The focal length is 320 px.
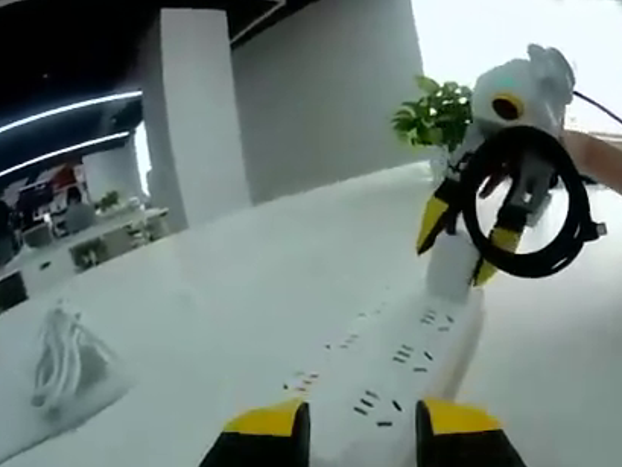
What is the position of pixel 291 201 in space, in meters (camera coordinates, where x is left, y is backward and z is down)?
(0.067, -1.080, -0.107)

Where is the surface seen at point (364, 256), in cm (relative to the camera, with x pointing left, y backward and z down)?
(-7.4, -44.4, 3.2)

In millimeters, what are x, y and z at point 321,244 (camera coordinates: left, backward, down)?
(-18, -538, 18)

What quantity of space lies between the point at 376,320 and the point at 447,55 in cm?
245.5

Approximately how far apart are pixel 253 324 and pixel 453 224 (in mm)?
215

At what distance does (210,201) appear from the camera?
2.81 metres

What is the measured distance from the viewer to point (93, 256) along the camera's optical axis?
3341 millimetres

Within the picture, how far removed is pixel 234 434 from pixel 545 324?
9.84 inches

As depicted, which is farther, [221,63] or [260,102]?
[260,102]

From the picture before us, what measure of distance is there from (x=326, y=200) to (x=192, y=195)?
202.2 centimetres

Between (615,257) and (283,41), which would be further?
(283,41)

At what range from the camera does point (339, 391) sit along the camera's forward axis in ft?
0.53

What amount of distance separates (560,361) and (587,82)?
7.567 feet

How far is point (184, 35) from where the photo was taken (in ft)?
7.83

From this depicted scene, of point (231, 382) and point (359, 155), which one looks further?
point (359, 155)

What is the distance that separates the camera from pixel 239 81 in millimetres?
3344

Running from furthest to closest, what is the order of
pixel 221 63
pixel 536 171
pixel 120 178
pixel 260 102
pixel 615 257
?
pixel 120 178 → pixel 260 102 → pixel 221 63 → pixel 615 257 → pixel 536 171

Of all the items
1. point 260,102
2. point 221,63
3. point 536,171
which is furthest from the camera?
point 260,102

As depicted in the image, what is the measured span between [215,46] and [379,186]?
2.54 metres

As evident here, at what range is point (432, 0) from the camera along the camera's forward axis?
1.91 metres

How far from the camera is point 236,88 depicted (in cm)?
338.8

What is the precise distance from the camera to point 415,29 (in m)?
2.07

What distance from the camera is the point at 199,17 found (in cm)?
243.9
